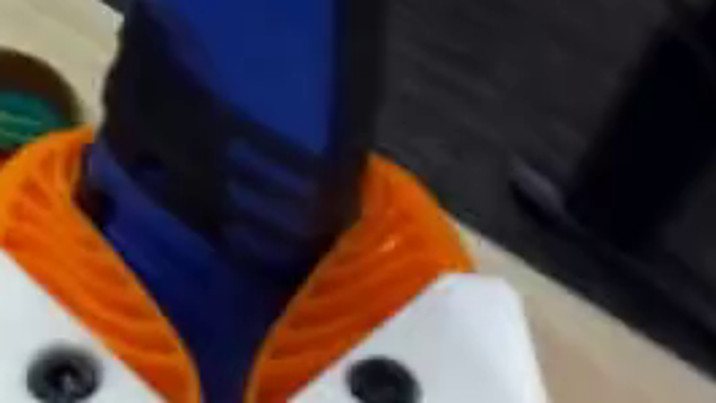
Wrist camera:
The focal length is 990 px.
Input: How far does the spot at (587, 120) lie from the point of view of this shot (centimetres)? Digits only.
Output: 211.4
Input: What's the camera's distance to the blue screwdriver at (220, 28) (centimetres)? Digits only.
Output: 15.2
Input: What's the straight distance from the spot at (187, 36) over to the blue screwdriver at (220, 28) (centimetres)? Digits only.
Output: 0.6
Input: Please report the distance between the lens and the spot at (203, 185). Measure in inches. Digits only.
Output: 6.5
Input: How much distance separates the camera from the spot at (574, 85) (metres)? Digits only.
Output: 2.157
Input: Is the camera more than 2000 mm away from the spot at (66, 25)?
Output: No
